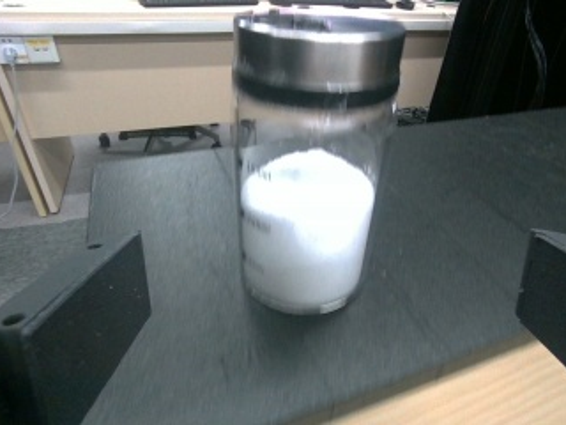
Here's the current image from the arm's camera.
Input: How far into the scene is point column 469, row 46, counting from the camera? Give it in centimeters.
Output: That's 148.7 cm.
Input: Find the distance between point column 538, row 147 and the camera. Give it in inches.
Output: The camera is 11.9 in from point column 538, row 147.
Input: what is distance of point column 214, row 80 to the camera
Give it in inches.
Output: Roughly 51.6 in.
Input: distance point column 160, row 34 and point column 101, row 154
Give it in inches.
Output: My estimate is 35.0 in.
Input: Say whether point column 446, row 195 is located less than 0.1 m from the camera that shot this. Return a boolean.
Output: False
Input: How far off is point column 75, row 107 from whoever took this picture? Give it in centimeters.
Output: Approximately 123.7 cm.
